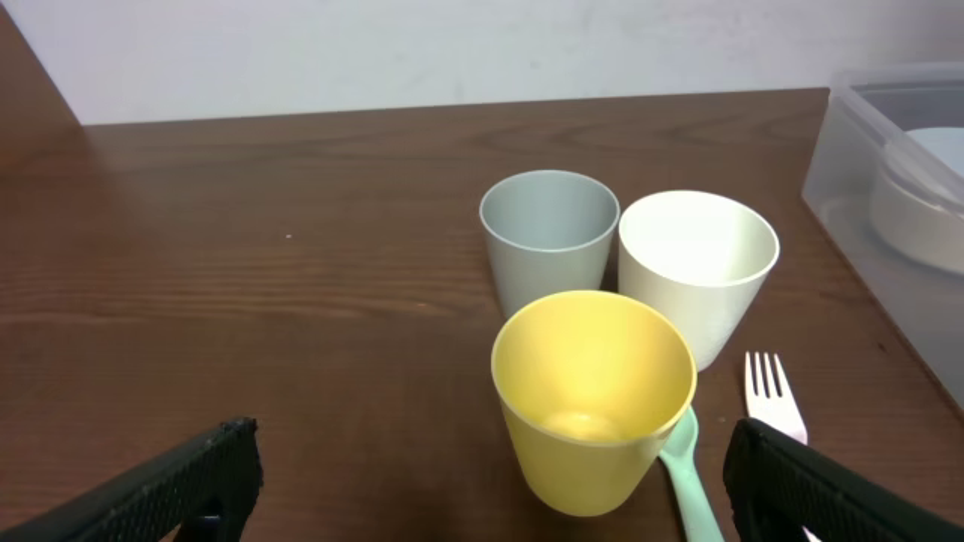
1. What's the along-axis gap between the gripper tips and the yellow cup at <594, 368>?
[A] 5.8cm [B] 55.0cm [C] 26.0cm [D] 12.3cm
[D] 12.3cm
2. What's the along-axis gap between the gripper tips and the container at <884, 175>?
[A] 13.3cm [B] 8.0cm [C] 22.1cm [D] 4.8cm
[C] 22.1cm
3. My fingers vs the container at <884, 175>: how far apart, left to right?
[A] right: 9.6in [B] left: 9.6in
[A] right: 9.6in
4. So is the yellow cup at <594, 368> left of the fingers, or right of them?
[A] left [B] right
[B] right
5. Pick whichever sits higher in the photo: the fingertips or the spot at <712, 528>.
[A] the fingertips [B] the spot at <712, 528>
[A] the fingertips
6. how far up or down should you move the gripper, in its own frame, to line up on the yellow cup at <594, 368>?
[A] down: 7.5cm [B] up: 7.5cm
[A] down: 7.5cm
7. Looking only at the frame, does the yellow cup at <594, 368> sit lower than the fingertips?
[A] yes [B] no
[B] no
